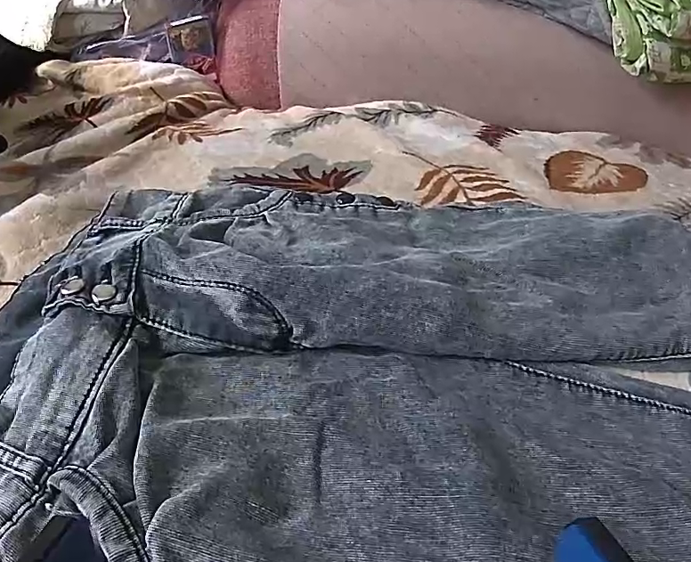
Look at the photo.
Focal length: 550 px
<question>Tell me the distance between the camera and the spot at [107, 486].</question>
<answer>204 millimeters</answer>
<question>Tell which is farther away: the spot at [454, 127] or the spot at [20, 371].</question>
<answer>the spot at [454, 127]</answer>
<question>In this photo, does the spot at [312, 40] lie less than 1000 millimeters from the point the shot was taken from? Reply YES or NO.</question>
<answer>YES</answer>
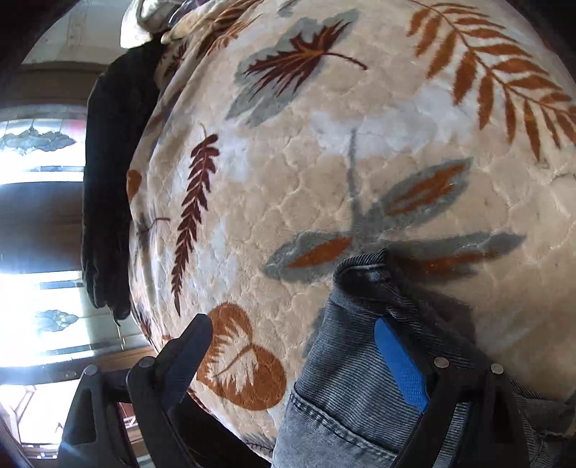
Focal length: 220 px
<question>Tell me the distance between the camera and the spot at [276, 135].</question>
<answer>149 millimeters</answer>
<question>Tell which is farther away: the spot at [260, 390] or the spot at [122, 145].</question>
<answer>the spot at [122, 145]</answer>
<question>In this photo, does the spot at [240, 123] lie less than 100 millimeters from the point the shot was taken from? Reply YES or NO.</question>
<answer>NO</answer>
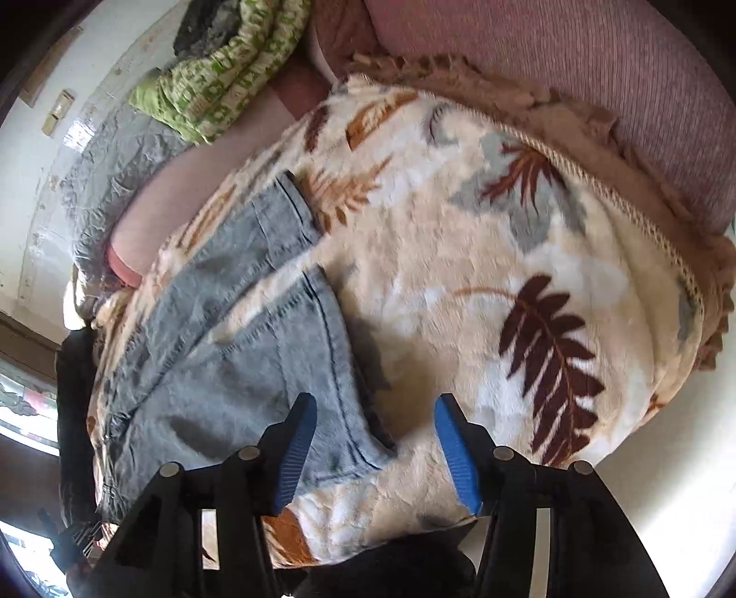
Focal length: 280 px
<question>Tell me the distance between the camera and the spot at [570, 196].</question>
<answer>159 millimeters</answer>
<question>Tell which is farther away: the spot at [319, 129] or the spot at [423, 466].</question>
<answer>the spot at [319, 129]</answer>
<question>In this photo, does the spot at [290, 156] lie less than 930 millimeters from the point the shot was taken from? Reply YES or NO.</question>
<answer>YES</answer>
